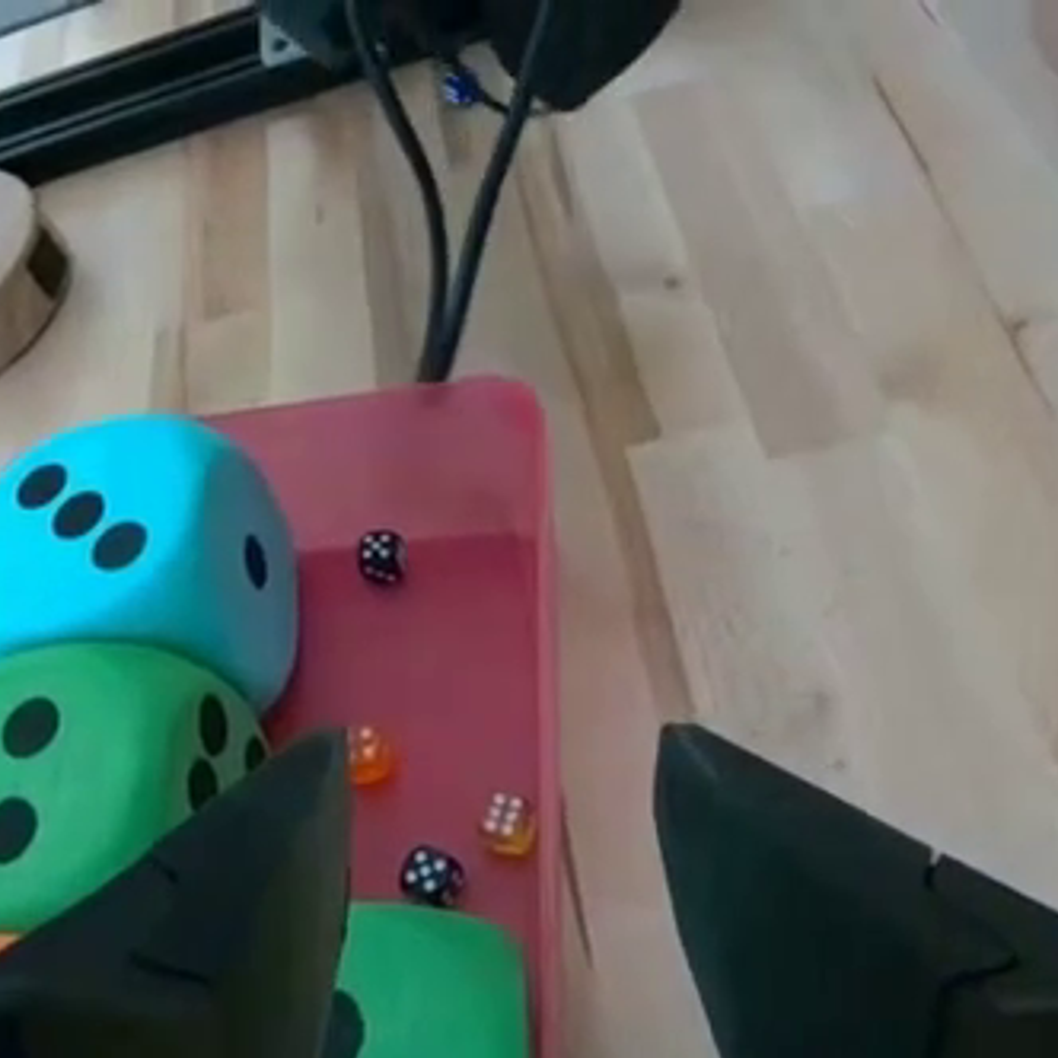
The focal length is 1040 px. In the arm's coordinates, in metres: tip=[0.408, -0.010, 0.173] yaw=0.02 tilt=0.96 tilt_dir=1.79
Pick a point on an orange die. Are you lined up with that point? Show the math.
Orange die: pixel (511, 814)
Spot straight below the gripper: (659, 1051)
Gap right in the image ≈ -0.034 m
Gap up in the image ≈ 0.064 m
Image right, in the arm's axes = (cos(yaw), sin(yaw)) = (cos(0.02), sin(0.02)) = (1.000, 0.020)
Image up, in the arm's axes = (-sin(yaw), cos(yaw)) = (-0.020, 1.000)
Move = gap right × image right + gap up × image up = -0.034 × (1.000, 0.020) + 0.064 × (-0.020, 1.000) = (-0.035, 0.063) m
Target = tip + move = (0.408, -0.010) + (-0.035, 0.063) = (0.373, 0.053) m
Length of the move = √((-0.035)² + 0.063²) = 0.072 m
Lined up (within 0.02 m)? 0.072 ≥ 0.02, so no
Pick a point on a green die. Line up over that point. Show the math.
Green die: pixel (94, 737)
Spot straight below the gripper: (659, 1051)
Gap right in the image ≈ -0.125 m
Gap up in the image ≈ 0.066 m
Image right, in the arm's axes = (cos(yaw), sin(yaw)) = (cos(0.02), sin(0.02)) = (1.000, 0.020)
Image up, in the arm's axes = (-sin(yaw), cos(yaw)) = (-0.020, 1.000)
Move = gap right × image right + gap up × image up = -0.125 × (1.000, 0.020) + 0.066 × (-0.020, 1.000) = (-0.126, 0.064) m
Target = tip + move = (0.408, -0.010) + (-0.126, 0.064) = (0.282, 0.054) m
Length of the move = √((-0.126)² + 0.064²) = 0.141 m
Lined up before moving (within 0.02 m)? 0.141 ≥ 0.02, so no
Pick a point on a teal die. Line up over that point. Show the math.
Teal die: pixel (129, 536)
Spot straight below the gripper: (659, 1051)
Gap right in the image ≈ -0.123 m
Gap up in the image ≈ 0.126 m
Image right, in the arm's axes = (cos(yaw), sin(yaw)) = (cos(0.02), sin(0.02)) = (1.000, 0.020)
Image up, in the arm's axes = (-sin(yaw), cos(yaw)) = (-0.020, 1.000)
Move = gap right × image right + gap up × image up = -0.123 × (1.000, 0.020) + 0.126 × (-0.020, 1.000) = (-0.126, 0.124) m
Target = tip + move = (0.408, -0.010) + (-0.126, 0.124) = (0.282, 0.114) m
Length of the move = √((-0.126)² + 0.124²) = 0.177 m
Lined up before moving (within 0.02 m)? 0.177 ≥ 0.02, so no
